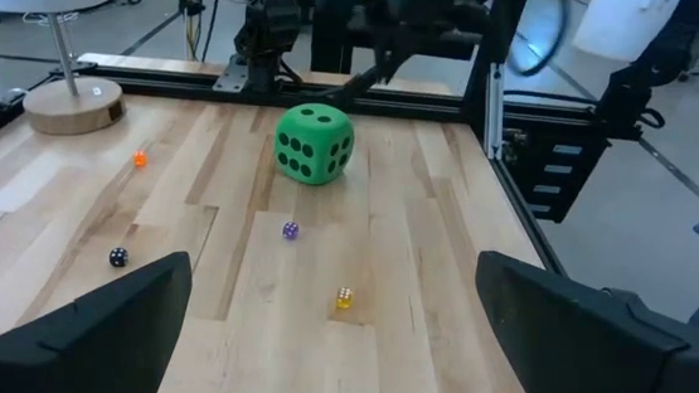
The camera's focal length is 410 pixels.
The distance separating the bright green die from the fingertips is 15.1 inches.
